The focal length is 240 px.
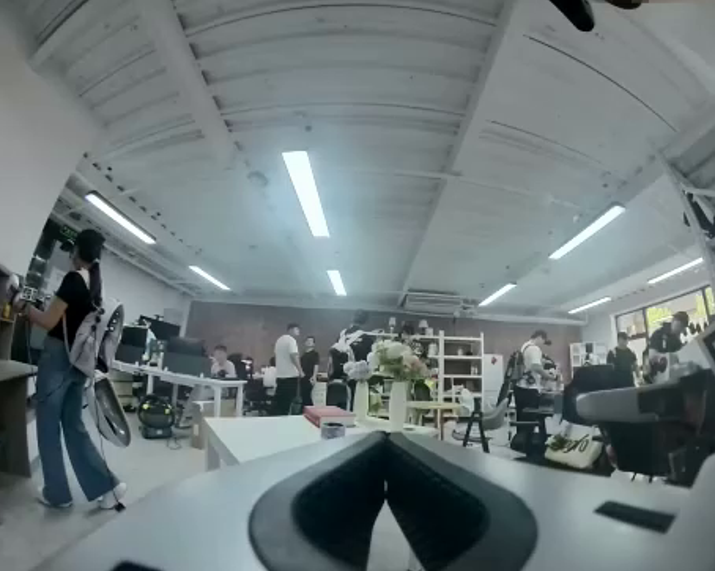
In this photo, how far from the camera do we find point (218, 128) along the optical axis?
1748 millimetres

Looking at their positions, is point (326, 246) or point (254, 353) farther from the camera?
point (254, 353)

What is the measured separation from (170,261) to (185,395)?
2.623m

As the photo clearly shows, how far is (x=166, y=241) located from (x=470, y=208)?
4535 mm

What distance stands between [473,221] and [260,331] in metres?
4.678

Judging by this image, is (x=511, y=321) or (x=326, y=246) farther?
(x=511, y=321)

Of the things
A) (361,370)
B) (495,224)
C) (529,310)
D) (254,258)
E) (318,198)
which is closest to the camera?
(361,370)

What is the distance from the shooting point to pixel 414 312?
5.197 metres

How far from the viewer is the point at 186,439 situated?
2.134 m

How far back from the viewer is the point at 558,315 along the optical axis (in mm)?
4658

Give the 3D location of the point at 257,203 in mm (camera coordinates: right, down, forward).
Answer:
(-1225, -1020, 2824)

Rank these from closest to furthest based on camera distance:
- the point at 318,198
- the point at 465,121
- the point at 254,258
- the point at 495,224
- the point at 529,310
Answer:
the point at 465,121, the point at 318,198, the point at 495,224, the point at 254,258, the point at 529,310

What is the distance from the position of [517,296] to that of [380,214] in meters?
4.060

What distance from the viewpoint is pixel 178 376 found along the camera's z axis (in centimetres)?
236.7

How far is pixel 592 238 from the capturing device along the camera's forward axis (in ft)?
8.291

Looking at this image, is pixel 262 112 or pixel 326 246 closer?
pixel 262 112

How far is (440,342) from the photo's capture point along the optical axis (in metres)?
4.797

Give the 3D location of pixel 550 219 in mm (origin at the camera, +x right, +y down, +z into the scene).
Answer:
(2433, -935, 2491)

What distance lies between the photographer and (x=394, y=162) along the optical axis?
2.195 m

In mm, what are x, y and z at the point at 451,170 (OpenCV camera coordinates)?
(807, -1045, 1954)

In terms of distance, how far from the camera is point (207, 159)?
218.1 cm

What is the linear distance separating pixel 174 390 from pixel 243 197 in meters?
2.839

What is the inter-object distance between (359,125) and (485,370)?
505.6 centimetres
